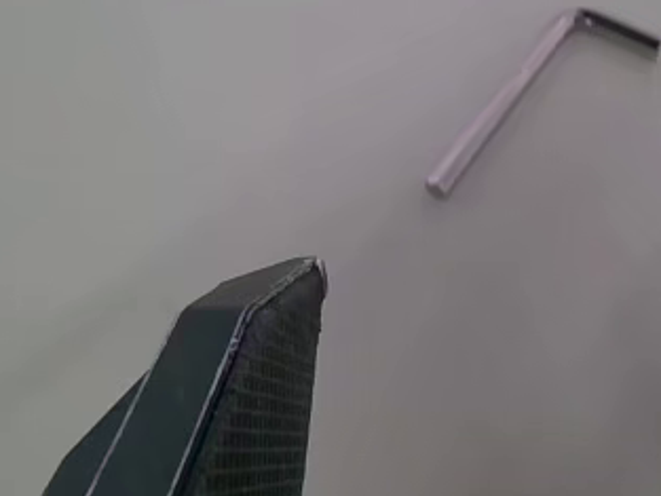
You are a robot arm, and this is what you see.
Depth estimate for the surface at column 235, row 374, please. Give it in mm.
It's roughly 71 mm from the lens.
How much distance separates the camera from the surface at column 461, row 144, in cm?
Around 17.6 cm.
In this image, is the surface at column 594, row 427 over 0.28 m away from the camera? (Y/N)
N.
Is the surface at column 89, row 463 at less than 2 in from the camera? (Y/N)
N.
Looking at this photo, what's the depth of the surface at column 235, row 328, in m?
I'd estimate 0.075 m.
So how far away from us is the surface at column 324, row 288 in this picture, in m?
0.106 m.
